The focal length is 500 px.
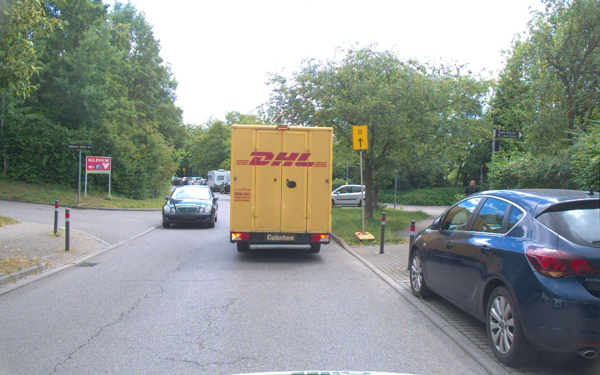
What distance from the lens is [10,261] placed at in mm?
8546

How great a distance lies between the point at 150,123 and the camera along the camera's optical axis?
114 ft

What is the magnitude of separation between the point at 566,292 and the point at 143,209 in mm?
24132

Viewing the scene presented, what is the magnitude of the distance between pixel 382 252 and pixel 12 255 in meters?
7.35

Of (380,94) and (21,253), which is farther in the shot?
(380,94)

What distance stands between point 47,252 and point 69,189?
17.2 metres

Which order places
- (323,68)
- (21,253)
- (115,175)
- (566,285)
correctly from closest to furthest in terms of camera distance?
(566,285) → (21,253) → (323,68) → (115,175)

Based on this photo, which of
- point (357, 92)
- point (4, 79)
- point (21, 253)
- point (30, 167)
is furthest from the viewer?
point (30, 167)

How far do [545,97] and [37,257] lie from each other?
14.3 metres

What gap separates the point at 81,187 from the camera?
26.3 m

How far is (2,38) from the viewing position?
630 centimetres

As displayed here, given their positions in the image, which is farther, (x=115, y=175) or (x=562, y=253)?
(x=115, y=175)

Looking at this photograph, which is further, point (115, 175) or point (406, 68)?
point (115, 175)

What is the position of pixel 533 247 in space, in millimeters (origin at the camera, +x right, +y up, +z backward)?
(1903, -496, -4200)

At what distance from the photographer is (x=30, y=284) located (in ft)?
24.7

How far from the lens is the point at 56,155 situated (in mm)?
25214

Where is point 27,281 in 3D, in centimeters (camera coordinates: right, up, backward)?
(-424, -141, -772)

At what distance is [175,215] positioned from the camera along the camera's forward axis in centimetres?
1749

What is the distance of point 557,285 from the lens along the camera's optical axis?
380cm

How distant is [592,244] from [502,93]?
74.4 ft

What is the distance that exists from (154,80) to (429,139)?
21908 mm

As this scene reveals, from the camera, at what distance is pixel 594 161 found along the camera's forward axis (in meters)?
9.23

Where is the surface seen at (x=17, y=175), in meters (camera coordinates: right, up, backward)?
(-14.30, 0.44, -25.11)
